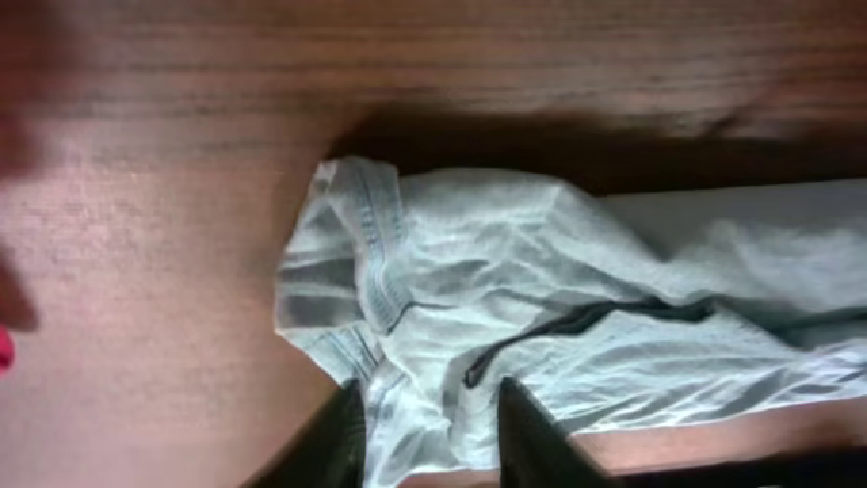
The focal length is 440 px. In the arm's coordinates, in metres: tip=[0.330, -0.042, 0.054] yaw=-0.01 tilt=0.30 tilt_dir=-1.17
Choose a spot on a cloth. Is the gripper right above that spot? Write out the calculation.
Cloth: at (453, 266)
Spot straight below the gripper: (413, 257)
Gap right in the image ≈ 0.013 m
Gap up in the image ≈ -0.007 m
Image right, in the arm's axes = (cos(yaw), sin(yaw)) = (cos(-0.01), sin(-0.01)) = (1.000, -0.010)
Image up, in the arm's axes = (-sin(yaw), cos(yaw)) = (0.010, 1.000)
Move = gap right × image right + gap up × image up = 0.013 × (1.000, -0.010) + (-0.007) × (0.010, 1.000) = (0.013, -0.007) m
Target = tip + move = (0.330, -0.042) + (0.013, -0.007) = (0.343, -0.049) m
Length of the move = √(0.013² + (-0.007)²) = 0.015 m
Lined up (within 0.02 m)? 0.015 < 0.02, so yes
